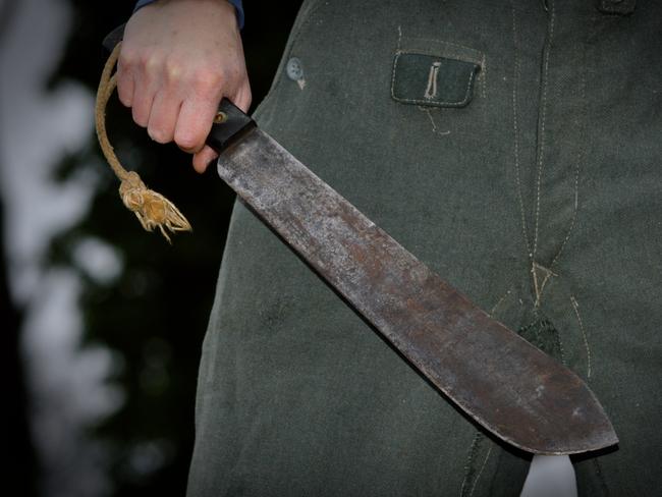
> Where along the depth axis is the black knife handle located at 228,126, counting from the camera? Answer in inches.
Roughly 34.2 in from the viewpoint.
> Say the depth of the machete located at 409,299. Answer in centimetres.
It's 82.6 cm away.
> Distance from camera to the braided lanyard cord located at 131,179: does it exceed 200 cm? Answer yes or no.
no
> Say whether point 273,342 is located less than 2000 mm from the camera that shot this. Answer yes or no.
yes
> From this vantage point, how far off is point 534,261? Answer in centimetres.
I'd say 88.6 cm.
